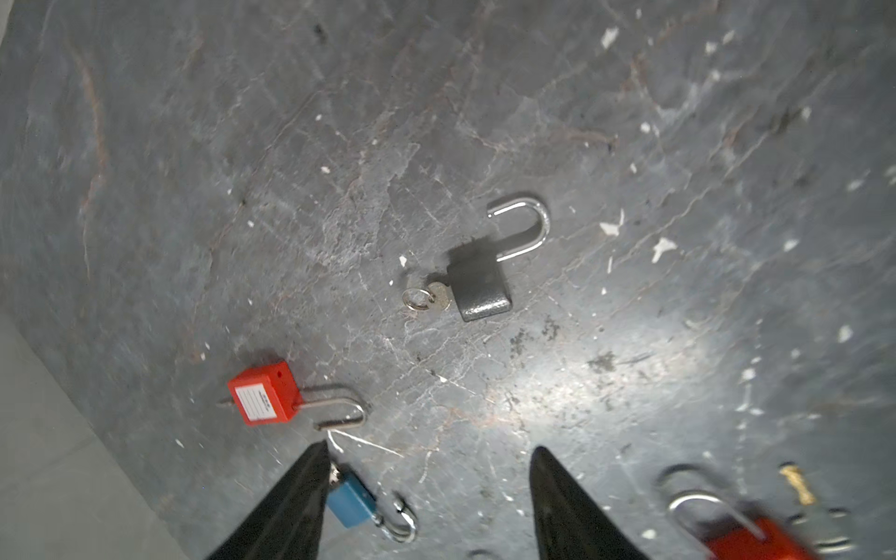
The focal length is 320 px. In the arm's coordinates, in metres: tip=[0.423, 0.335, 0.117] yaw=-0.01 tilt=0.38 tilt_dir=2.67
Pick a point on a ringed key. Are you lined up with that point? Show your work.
Ringed key: at (432, 295)
Spot straight below the gripper: (483, 319)
Error right in the picture ≈ -0.029 m
Error up in the picture ≈ 0.014 m
Picture right, in the arm's axes = (cos(yaw), sin(yaw)) = (cos(-0.01), sin(-0.01)) = (1.000, -0.010)
Picture up, in the arm's axes = (-sin(yaw), cos(yaw)) = (0.010, 1.000)
Move = error right × picture right + error up × picture up = -0.029 × (1.000, -0.010) + 0.014 × (0.010, 1.000) = (-0.029, 0.014) m
Goal = tip + move = (0.423, 0.335) + (-0.029, 0.014) = (0.394, 0.349) m
Length of the move = √((-0.029)² + 0.014²) = 0.032 m
Lined up (within 0.02 m)? 0.032 ≥ 0.02, so no
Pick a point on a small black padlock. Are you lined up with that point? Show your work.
Small black padlock: at (479, 286)
Spot straight below the gripper: (483, 319)
Error right in the picture ≈ 0.000 m
Error up in the picture ≈ 0.024 m
Picture right, in the arm's axes = (cos(yaw), sin(yaw)) = (cos(-0.01), sin(-0.01)) = (1.000, -0.010)
Picture up, in the arm's axes = (-sin(yaw), cos(yaw)) = (0.010, 1.000)
Move = error right × picture right + error up × picture up = 0.000 × (1.000, -0.010) + 0.024 × (0.010, 1.000) = (0.000, 0.024) m
Goal = tip + move = (0.423, 0.335) + (0.000, 0.024) = (0.423, 0.359) m
Length of the move = √(0.000² + 0.024²) = 0.024 m
Lined up (within 0.02 m)? 0.024 ≥ 0.02, so no
